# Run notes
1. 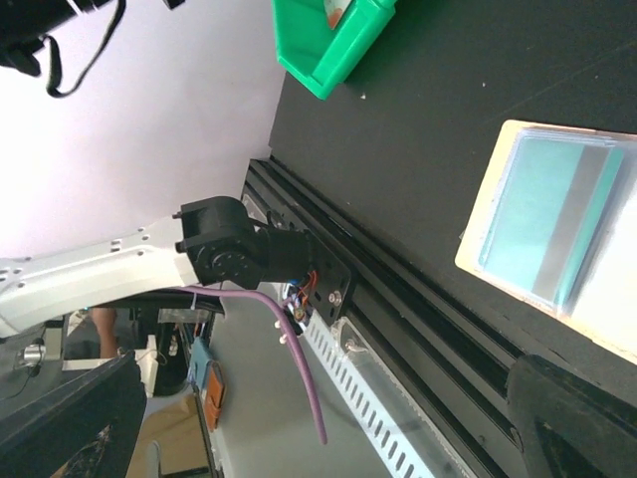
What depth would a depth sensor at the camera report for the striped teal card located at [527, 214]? 23.2 cm
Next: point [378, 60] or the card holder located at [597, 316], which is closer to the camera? the card holder located at [597, 316]
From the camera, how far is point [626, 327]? 18.6 cm
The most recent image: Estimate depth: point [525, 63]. 25.3 cm
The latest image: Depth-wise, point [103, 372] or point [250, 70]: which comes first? point [103, 372]
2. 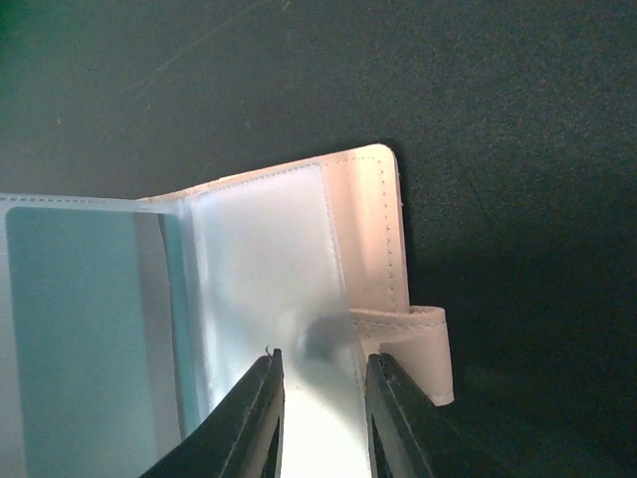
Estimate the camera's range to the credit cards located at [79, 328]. 9.7 cm
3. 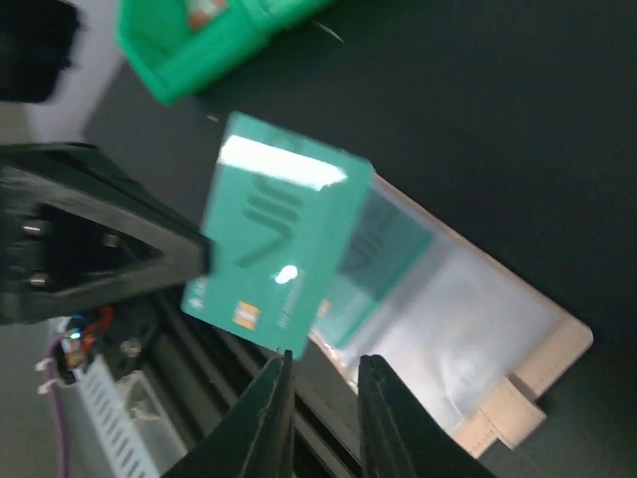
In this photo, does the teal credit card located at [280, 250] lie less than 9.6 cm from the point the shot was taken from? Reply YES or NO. NO
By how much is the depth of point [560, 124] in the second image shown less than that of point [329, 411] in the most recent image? 14.9 cm
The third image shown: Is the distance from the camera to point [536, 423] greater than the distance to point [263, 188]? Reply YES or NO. YES
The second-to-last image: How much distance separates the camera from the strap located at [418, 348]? 8.5 cm
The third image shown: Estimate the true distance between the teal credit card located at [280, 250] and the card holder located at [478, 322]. 10.9 cm
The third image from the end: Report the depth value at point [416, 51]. 34.8 cm
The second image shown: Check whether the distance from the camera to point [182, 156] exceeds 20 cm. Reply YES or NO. NO
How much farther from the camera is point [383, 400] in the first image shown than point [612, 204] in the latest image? 15.9 cm
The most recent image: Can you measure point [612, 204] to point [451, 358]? 10.4 cm
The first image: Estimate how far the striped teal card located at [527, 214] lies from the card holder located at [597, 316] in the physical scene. 6.7 cm
